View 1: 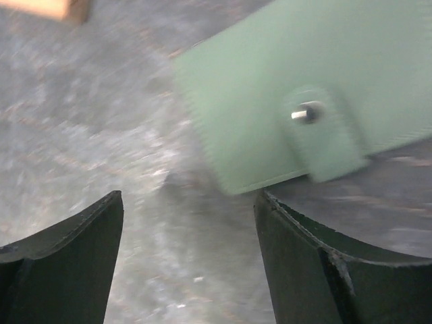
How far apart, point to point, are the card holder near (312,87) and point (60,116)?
A straight line from the card holder near (312,87) to point (60,116) would be 6.1 in long.
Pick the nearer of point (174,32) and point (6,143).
Of point (174,32) and point (6,143), the lower depth value goes to point (174,32).
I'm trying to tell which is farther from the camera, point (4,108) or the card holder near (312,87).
Between the card holder near (312,87) and point (4,108), the one that lies farther from the camera is point (4,108).
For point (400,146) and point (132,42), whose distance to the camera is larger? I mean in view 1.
In terms of distance to the camera, between point (400,146) and point (132,42) the larger belongs to point (132,42).
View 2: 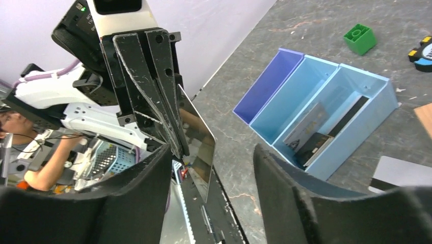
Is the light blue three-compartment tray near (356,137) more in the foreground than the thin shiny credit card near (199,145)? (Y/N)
N
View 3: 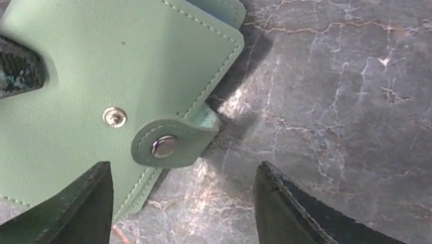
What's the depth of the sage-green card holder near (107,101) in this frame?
From where the picture was taken, the sage-green card holder near (107,101) is about 6.0 in away.
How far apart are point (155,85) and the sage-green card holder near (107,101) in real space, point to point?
Measured point to point, point (155,85) and the sage-green card holder near (107,101) are 0.7 in apart.
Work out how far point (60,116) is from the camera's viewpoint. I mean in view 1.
The distance between the camera and point (60,116) comes out to 7.3 in.
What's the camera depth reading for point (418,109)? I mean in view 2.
Relative to the camera, point (418,109) sits at a depth of 11.5 in.
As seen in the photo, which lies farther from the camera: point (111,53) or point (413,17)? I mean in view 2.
Between point (111,53) and point (413,17), the one lying at greater depth is point (413,17).
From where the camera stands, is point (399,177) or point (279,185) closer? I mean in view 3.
Out of point (399,177) and point (279,185), closest to the camera is point (279,185).
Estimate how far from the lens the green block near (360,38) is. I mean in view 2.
The green block near (360,38) appears at a camera distance of 14.8 in.
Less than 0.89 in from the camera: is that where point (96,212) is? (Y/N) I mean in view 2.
N
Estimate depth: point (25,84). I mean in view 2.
Seen from the camera, point (25,84) lies at a depth of 16.0 in.
